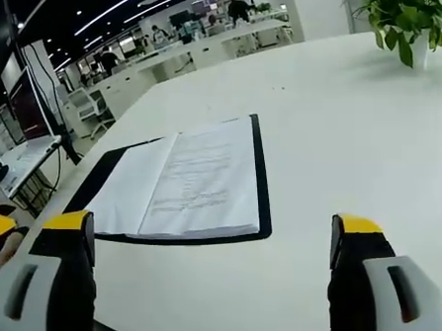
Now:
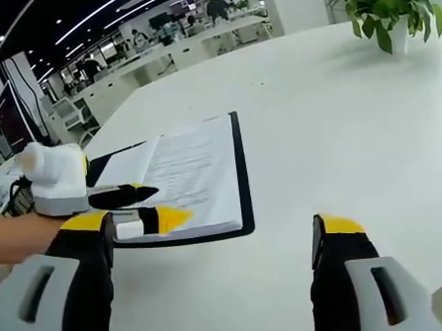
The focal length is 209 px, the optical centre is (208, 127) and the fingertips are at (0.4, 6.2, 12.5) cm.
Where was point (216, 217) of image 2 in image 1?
[233, 219]
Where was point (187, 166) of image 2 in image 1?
[205, 166]
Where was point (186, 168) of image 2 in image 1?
[204, 168]
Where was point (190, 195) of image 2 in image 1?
[207, 195]
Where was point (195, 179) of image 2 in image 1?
[213, 180]
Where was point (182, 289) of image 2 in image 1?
[193, 289]
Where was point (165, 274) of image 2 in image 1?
[176, 273]
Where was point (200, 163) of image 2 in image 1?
[218, 164]
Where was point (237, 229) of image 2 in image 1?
[254, 233]
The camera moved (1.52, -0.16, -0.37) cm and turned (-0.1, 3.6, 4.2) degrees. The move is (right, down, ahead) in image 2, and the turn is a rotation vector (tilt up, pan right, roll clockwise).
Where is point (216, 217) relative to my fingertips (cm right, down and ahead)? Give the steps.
In image 1: (233, 219)
Lens distortion: too large to triangulate
Estimated depth ~ 25.5 cm
Right of the camera ~ 1.0 cm
Down from the camera ~ 11.8 cm
From the fingertips = (right, down, depth) - fingertips = (1.0, 11.8, 25.5) - (0.4, 6.2, 12.5) = (0.6, 5.6, 13.0) cm
Between the fingers? no
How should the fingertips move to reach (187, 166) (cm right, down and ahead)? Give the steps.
In image 1: (205, 166)
Lens distortion: small
With the camera's turn undone = (205, 166) rotated by (0.1, -3.6, -4.2) degrees = (195, 166)
Disparity in x = 195 - 187 = 8 px, too small to triangulate
Estimated depth ~ 37.8 cm
Right of the camera ~ -4.0 cm
Down from the camera ~ 7.3 cm
From the fingertips = (right, down, depth) - fingertips = (-4.0, 7.3, 37.8) - (0.4, 6.2, 12.5) = (-4.4, 1.1, 25.3) cm
Between the fingers? no
